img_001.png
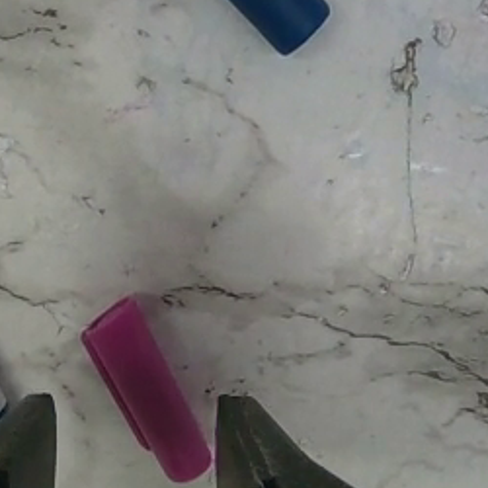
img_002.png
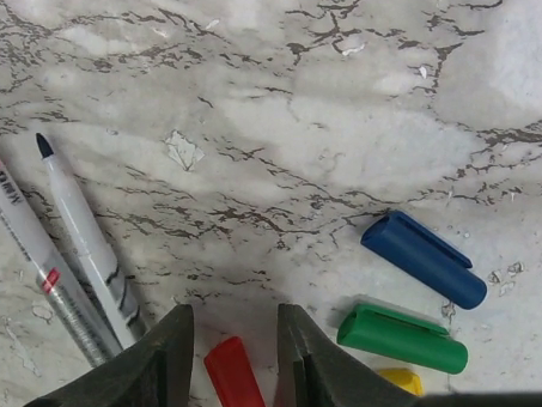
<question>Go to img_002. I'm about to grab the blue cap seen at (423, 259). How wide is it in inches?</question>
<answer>It's about 0.6 inches across.</answer>
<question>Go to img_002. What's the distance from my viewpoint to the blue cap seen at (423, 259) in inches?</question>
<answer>It's about 5.5 inches away.</answer>
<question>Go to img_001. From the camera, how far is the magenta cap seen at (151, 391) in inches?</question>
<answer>It's 6.2 inches away.</answer>
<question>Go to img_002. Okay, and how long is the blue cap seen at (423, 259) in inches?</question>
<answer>Roughly 1.6 inches at its longest.</answer>
